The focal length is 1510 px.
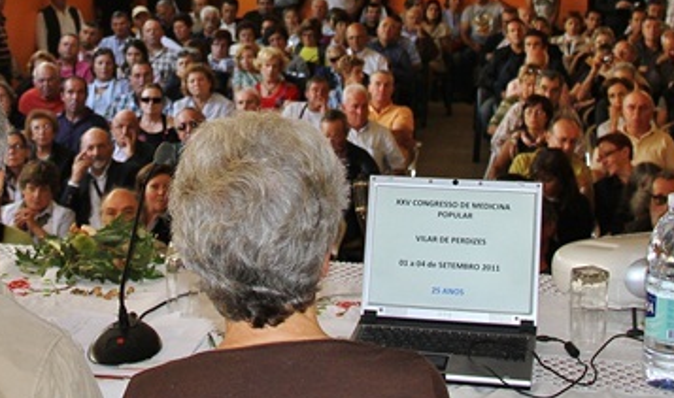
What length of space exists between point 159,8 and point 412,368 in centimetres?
1099

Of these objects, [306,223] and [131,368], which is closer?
[306,223]

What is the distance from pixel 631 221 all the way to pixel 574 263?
303 cm

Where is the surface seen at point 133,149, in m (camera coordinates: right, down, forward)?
(-0.92, -0.22, 6.78)

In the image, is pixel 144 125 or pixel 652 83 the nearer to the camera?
pixel 144 125

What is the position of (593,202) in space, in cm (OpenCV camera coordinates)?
(100, 1, 605)

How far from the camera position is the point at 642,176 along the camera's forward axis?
5911mm

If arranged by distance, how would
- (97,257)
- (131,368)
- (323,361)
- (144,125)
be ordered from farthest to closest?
(144,125) → (97,257) → (131,368) → (323,361)

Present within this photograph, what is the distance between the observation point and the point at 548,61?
961 centimetres

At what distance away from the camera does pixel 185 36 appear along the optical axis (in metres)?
11.5

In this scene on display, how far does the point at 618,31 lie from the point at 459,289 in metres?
12.0

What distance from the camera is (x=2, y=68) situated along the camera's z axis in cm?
1109

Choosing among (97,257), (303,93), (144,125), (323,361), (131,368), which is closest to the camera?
(323,361)

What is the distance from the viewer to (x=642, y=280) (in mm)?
2806

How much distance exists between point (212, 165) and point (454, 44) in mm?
11369

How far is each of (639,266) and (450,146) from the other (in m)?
8.04

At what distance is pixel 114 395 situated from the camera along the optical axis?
251 centimetres

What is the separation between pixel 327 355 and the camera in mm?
1686

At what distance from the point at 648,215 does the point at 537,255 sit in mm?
3158

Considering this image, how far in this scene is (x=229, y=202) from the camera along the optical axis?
5.81ft

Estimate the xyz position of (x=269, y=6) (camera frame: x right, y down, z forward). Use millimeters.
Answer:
(-605, -1720, 13456)

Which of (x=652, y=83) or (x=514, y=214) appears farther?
(x=652, y=83)

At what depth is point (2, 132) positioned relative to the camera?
6.24ft
